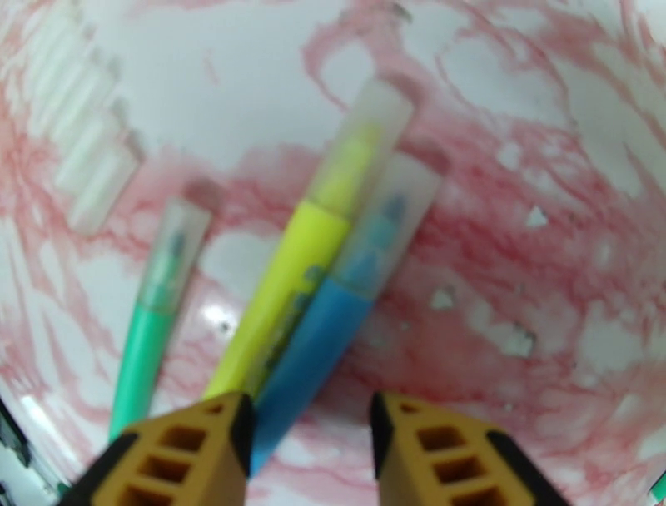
**how far away is the yellow pen seen at x=287, y=287 from the camera in this shot
Report lengths in m.**
0.089

**I'm trying to tell which is farther from the camera, the blue pen seen at x=321, y=334 or the spot at pixel x=86, y=339.**
spot at pixel x=86, y=339

**What's the camera depth reading for the translucent pen cap seen at x=378, y=108? Report lengths in m.**
0.090

**Let me know the depth of the green pen seen at x=151, y=334. Report lengths in m.**
0.104

**If you measured from the camera, would the spot at pixel x=73, y=119 or the spot at pixel x=272, y=94 be closer?**
spot at pixel x=272, y=94

**How far is it from the yellow pen seen at x=287, y=287 over to the translucent pen cap seen at x=378, y=108? Report lengths in m.**
0.054

